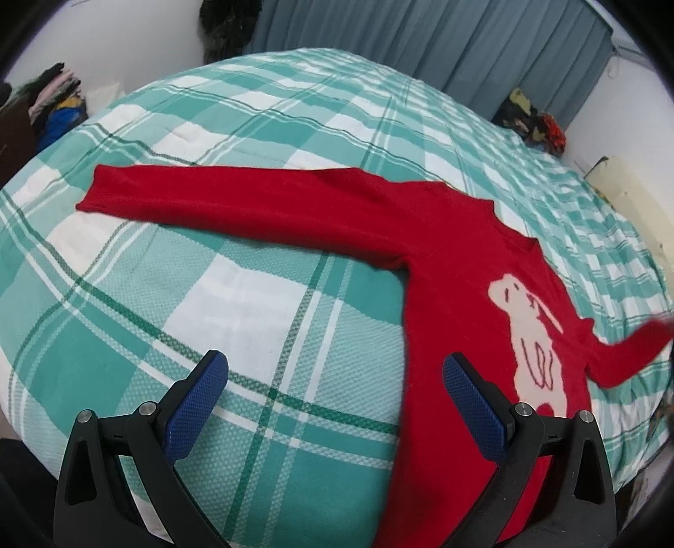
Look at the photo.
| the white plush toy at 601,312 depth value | no white plush toy in this image |
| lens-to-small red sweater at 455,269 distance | 23 centimetres |
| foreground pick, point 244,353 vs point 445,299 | point 244,353 |
